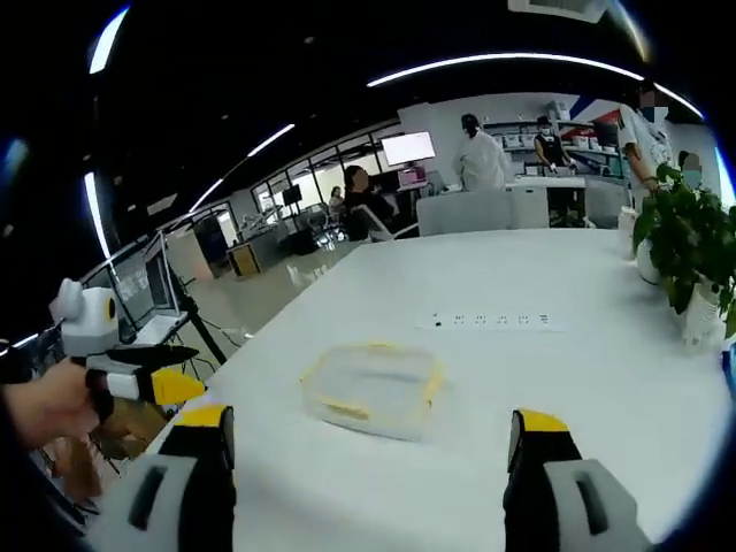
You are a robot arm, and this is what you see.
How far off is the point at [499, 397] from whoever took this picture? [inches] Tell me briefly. The z-distance from the camera to the point at [499, 397] is 10.8 in.
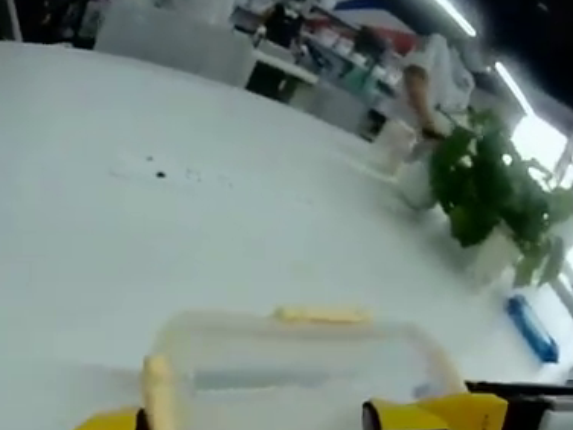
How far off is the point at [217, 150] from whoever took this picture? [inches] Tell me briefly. The z-distance from the camera to the point at [217, 150] is 17.6 in.
